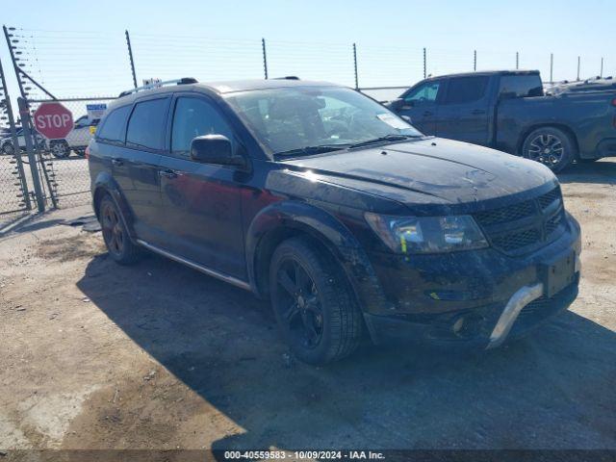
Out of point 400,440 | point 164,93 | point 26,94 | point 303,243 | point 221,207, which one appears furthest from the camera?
point 26,94

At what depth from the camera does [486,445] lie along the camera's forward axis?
255cm

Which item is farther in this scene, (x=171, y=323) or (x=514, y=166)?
(x=171, y=323)

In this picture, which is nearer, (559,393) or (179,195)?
(559,393)

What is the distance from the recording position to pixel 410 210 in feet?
9.12

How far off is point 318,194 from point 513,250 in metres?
1.14

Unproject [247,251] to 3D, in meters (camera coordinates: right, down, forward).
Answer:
(-0.41, 0.14, 3.62)

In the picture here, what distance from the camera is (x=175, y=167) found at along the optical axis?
14.2 feet

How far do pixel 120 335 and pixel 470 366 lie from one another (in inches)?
103

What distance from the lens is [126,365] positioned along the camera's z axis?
3.63m

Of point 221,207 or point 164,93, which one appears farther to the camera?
point 164,93

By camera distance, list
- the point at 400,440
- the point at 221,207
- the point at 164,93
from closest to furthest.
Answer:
1. the point at 400,440
2. the point at 221,207
3. the point at 164,93

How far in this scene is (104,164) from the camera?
5.59 meters

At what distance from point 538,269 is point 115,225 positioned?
4451mm

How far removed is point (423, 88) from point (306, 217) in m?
7.77

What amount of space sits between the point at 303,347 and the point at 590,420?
1638mm

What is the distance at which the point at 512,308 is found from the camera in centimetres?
279

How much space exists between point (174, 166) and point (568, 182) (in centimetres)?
674

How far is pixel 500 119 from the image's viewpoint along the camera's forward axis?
9.19 metres

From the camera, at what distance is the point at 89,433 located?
9.57 feet

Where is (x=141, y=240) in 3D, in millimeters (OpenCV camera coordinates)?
(-1631, 90, 5184)

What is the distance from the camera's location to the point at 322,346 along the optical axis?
3.18 meters

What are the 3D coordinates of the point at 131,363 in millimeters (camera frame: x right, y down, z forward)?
(-1224, 917, 3656)
